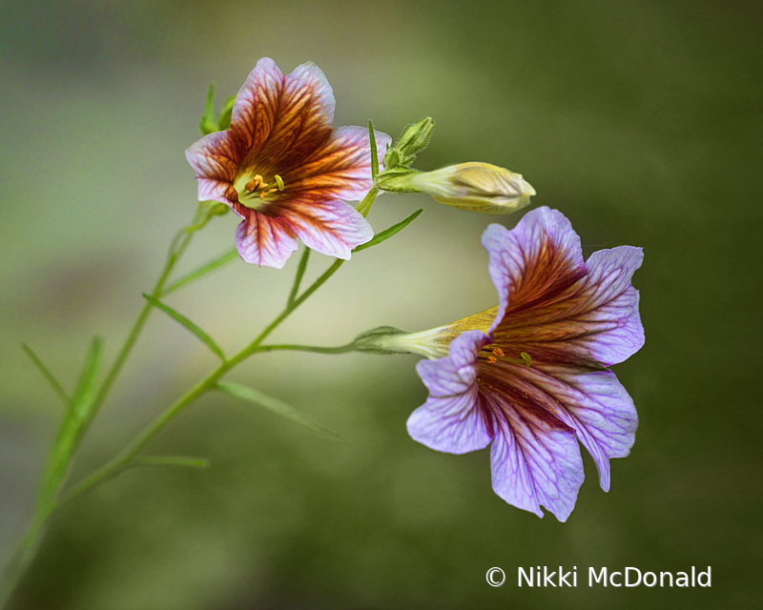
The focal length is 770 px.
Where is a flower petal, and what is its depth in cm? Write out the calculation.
Position in the image: (534, 458)
Endpoints: (497, 394), (567, 518)
Apparent size = sqrt((567 - 497)^2 + (518 - 394)^2) = 142 px
True size ≈ 2.7 cm
Distance from the camera = focal length * true size / apparent size = 770 * 2.7 / 142 = 14.6 cm
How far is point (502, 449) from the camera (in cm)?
14.3
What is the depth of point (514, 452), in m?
0.144
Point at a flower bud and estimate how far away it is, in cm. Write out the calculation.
Position in the image: (473, 187)
Endpoints: (399, 179), (534, 193)
Apparent size = sqrt((534 - 399)^2 + (193 - 179)^2) = 136 px
True size ≈ 2.6 cm
Distance from the camera = focal length * true size / apparent size = 770 * 2.6 / 136 = 14.7 cm
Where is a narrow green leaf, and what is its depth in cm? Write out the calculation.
Position in the image: (72, 423)
Endpoints: (42, 503), (101, 341)
Apparent size = sqrt((101 - 42)^2 + (503 - 341)^2) = 172 px
True size ≈ 4.1 cm
Distance from the camera = focal length * true size / apparent size = 770 * 4.1 / 172 = 18.4 cm
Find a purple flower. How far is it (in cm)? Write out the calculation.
Position in the image: (539, 365)
Endpoints: (510, 502), (570, 225)
Apparent size = sqrt((570 - 510)^2 + (502 - 225)^2) = 283 px
True size ≈ 5.4 cm
Distance from the camera = focal length * true size / apparent size = 770 * 5.4 / 283 = 14.7 cm
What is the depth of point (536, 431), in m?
0.147
